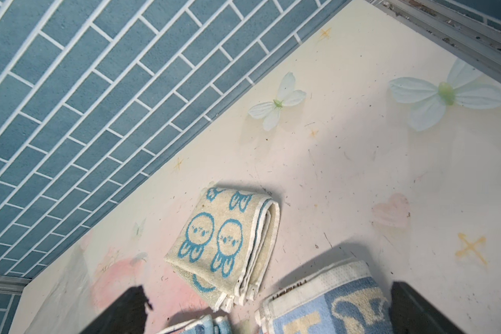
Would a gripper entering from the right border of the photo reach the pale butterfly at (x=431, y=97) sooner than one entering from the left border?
yes
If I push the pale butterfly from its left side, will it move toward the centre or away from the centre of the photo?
away from the centre
